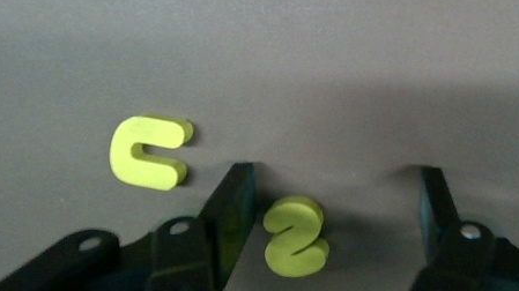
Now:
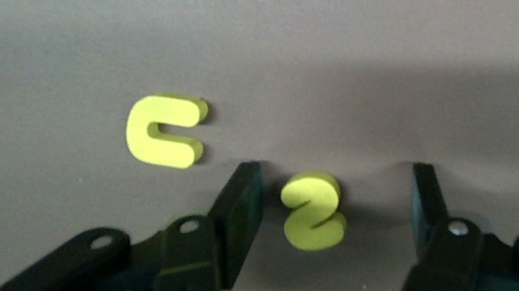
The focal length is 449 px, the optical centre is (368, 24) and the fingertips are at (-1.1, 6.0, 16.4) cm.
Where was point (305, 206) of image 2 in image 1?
[287, 231]
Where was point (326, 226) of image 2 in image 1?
[308, 253]
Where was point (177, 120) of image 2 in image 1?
[161, 141]
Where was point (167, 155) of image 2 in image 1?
[149, 176]
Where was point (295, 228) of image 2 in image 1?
[276, 253]
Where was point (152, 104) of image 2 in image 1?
[136, 124]
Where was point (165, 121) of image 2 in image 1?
[150, 142]
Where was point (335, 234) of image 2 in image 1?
[317, 260]
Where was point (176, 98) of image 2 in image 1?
[161, 119]
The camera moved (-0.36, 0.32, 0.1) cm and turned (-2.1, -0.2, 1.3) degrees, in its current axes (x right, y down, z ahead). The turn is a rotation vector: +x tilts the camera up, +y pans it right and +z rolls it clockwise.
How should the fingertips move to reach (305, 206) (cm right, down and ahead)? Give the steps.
Same point in image 1: (287, 231)
Lens distortion: small
Corrected for the turn = (287, 231) rotated by (2.1, 0.2, -1.3) degrees = (294, 213)
Shift in x = 294 - 305 = -11 px
Pixels from centre = 294 - 368 = -74 px
Depth = (focal length · move right - pixels from centre · move ahead) / shift = (449 · (-0.36) - (-74) · 0.1) / (-11) = (-161.64 - (-7.4)) / (-11) = -154.24 / (-11) = 14.0 cm
Right of the camera = (x - centre x) · depth / focal length = (305 - 368) · 14.0 / 449 = -2.0 cm
Down from the camera = (y - centre y) · depth / focal length = (206 - 24) · 14.0 / 449 = 5.7 cm
From the fingertips = (right, down, depth) - fingertips = (-2.0, 5.7, 14.0) - (-1.1, 6.0, 16.4) = (-0.9, -0.3, -2.4) cm
Between the fingers? yes
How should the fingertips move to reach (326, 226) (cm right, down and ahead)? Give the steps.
Same point in image 1: (308, 253)
Lens distortion: small
Corrected for the turn = (308, 253) rotated by (2.1, 0.2, -1.3) degrees = (316, 234)
Shift in x = 316 - 326 = -10 px
Pixels from centre = 316 - 368 = -52 px
Depth = (focal length · move right - pixels from centre · move ahead) / shift = (449 · (-0.36) - (-52) · 0.1) / (-10) = (-161.64 - (-5.2)) / (-10) = -156.44 / (-10) = 15.6 cm
Right of the camera = (x - centre x) · depth / focal length = (326 - 368) · 15.6 / 449 = -1.5 cm
Down from the camera = (y - centre y) · depth / focal length = (226 - 24) · 15.6 / 449 = 7.0 cm
From the fingertips = (right, down, depth) - fingertips = (-1.5, 7.0, 15.6) - (-1.1, 6.0, 16.4) = (-0.4, 1.0, -0.8) cm
Between the fingers? maybe
